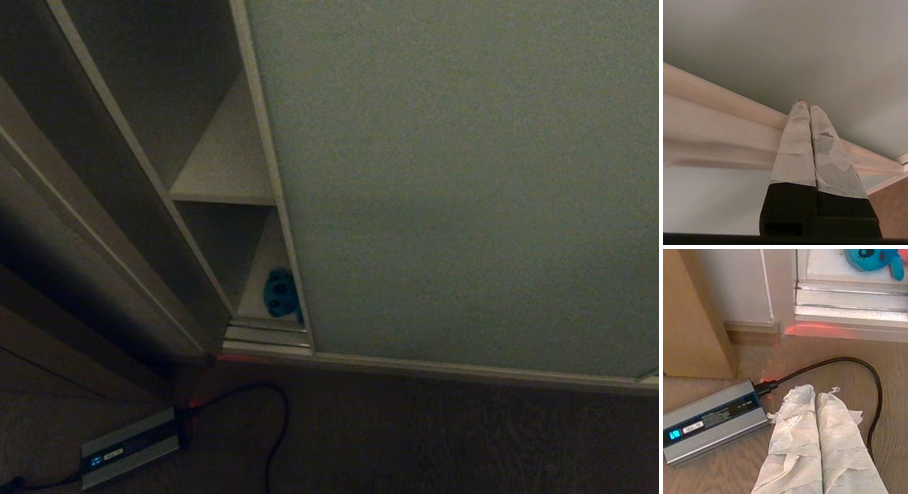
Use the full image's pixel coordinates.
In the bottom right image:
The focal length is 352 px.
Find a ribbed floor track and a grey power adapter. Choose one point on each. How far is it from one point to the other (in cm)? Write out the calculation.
Ribbed floor track: pixel (853, 296), depth ≈ 77.7 cm
Grey power adapter: pixel (710, 421), depth ≈ 71.9 cm
Difference in the image plane ≈ 41.1 cm
Depth difference = 77.7 − 71.9 = 5.8 cm
Distance = √(difference in the image plane² + depth difference²) = √(41.1² + 5.8²) = 41.5 cm
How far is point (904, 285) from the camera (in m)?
0.771
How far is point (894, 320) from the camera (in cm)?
75.5
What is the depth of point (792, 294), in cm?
70.1
